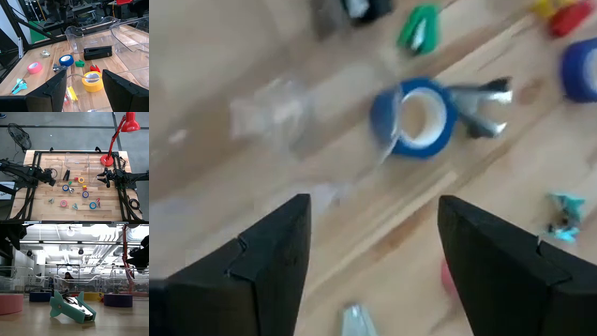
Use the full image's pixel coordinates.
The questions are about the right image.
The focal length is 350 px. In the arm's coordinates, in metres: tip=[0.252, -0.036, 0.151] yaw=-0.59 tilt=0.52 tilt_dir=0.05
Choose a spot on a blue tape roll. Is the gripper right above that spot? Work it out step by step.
Blue tape roll: at (415, 119)
Going straight down, the gripper lands at: (266, 171)
Offset right in the picture ≈ 0.109 m
Offset up in the picture ≈ 0.038 m
Picture right, in the arm's axes = (cos(yaw), sin(yaw)) = (cos(-0.59), sin(-0.59)) = (0.831, -0.556)
Picture up, in the arm's axes = (-sin(yaw), cos(yaw)) = (0.556, 0.831)
Move = offset right * picture right + offset up * picture up = 0.109 * (0.831, -0.556) + 0.038 * (0.556, 0.831) = (0.112, -0.029) m
Target = tip + move = (0.252, -0.036) + (0.112, -0.029) = (0.364, -0.065) m
Length of the move = sqrt(0.112^2 + (-0.029)^2) = 0.116 m
Lined up (within 0.02 m)? 0.116 >= 0.02, so no
